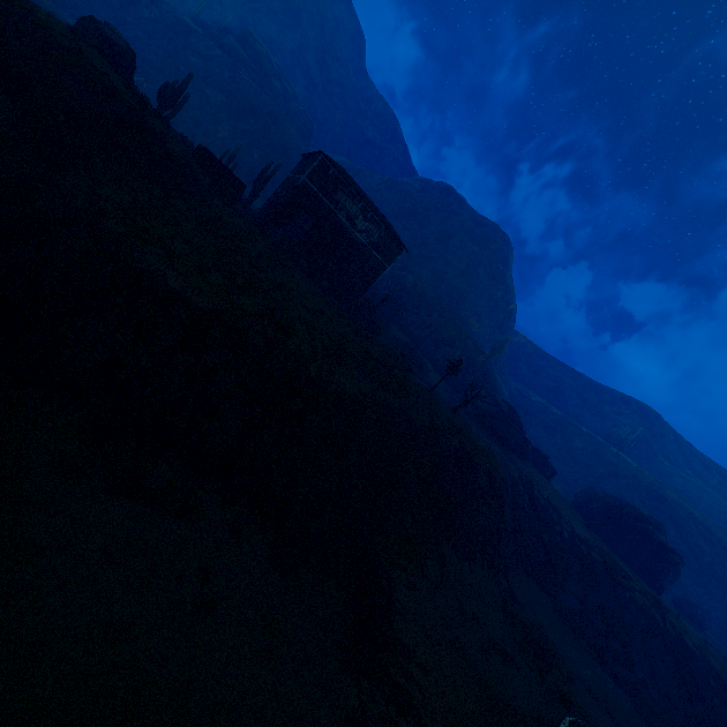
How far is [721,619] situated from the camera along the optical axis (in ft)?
144

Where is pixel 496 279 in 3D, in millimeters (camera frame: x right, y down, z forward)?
(24526, -15382, 67687)

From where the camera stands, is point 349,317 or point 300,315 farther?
point 349,317

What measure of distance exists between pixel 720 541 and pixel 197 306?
71680mm

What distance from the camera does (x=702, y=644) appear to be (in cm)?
2767

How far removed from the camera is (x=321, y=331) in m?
20.1

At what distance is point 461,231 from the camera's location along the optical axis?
66322 millimetres

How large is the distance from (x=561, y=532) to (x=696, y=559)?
111ft

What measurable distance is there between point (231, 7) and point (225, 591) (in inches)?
3911

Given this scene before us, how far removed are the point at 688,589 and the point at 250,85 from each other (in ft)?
289

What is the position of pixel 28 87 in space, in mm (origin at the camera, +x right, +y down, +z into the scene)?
(-11855, -9786, 13182)

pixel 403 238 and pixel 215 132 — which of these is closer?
pixel 215 132

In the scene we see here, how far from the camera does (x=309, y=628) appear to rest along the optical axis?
476 inches

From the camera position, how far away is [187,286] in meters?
14.5

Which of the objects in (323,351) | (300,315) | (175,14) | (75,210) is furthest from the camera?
(175,14)

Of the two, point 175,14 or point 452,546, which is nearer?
point 452,546

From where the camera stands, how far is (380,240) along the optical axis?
3105cm

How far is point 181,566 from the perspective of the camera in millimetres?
10512

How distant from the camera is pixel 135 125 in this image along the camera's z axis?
685 inches

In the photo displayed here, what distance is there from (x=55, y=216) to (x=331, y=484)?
14230 mm

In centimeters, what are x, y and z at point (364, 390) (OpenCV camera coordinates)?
(4, 140, 1917)

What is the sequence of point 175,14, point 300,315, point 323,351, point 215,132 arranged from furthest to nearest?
point 175,14
point 215,132
point 300,315
point 323,351

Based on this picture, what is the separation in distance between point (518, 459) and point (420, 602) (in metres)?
24.5
